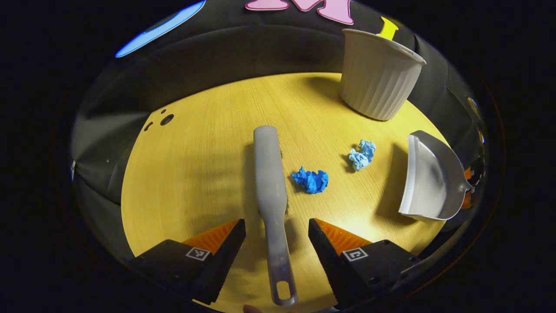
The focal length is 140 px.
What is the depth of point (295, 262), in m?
0.134
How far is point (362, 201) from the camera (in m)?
0.178
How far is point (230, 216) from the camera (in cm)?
17.4
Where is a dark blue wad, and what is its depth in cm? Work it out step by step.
Pixel: (310, 180)
Edges: (292, 177), (327, 184)
Apparent span = sqrt((327 - 292)^2 + (184 - 177)^2) = 36 px
Actual span ≈ 5.0 cm
Distance from the camera = focal length * actual span / apparent span = 140 * 5.0 / 36 = 19.4 cm
